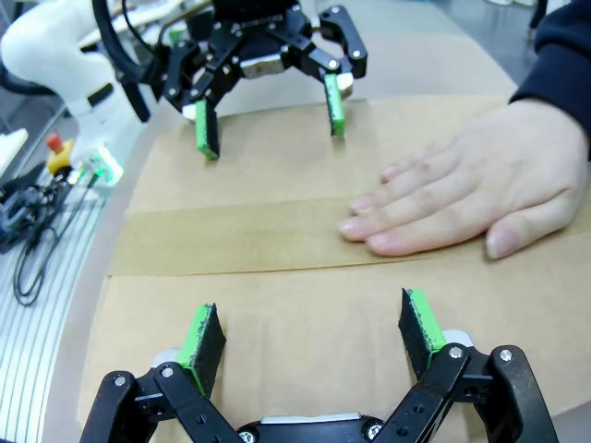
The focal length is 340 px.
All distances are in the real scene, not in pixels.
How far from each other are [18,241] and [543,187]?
0.734 meters

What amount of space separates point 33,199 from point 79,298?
1.178 feet

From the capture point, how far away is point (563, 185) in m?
0.167

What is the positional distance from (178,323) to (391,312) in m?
0.109

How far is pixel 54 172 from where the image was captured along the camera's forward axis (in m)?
0.506

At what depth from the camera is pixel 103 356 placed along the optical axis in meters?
0.158

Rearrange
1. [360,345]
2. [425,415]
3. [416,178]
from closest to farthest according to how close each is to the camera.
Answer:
[425,415] → [360,345] → [416,178]

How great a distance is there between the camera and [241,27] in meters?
0.255

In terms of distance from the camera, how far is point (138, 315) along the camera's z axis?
172 mm

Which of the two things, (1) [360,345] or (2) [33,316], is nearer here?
(1) [360,345]

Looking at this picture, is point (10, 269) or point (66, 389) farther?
point (10, 269)

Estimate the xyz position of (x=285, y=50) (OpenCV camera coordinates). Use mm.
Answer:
(-11, -143, 245)

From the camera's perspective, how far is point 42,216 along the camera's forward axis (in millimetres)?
482

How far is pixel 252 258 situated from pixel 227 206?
4.9cm

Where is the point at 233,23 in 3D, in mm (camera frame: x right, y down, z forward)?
(-59, -181, 256)

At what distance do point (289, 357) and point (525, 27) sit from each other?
13.157ft

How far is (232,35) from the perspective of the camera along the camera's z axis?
0.253 m

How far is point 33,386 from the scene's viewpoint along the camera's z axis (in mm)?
314

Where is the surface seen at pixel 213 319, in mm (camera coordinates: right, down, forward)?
(-36, 39, 134)

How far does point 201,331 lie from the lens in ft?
0.398

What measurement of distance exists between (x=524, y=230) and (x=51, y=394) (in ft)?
1.284

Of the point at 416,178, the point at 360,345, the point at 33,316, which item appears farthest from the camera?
the point at 33,316
